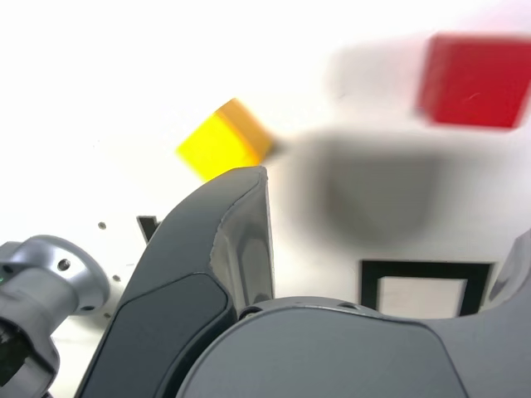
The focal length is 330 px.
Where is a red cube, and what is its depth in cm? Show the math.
Position in the image: (475, 79)
Endpoints: (472, 126), (476, 34)
Apparent size = sqrt((476 - 472)^2 + (126 - 34)^2) = 92 px
Real size: about 4.1 cm
Distance from the camera = focal length * real size / apparent size = 330 * 4.1 / 92 = 14.7 cm
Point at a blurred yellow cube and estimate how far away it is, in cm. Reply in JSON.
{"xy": [222, 143], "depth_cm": 19.1}
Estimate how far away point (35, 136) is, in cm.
26.8
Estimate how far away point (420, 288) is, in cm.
26.4
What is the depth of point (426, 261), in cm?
25.0
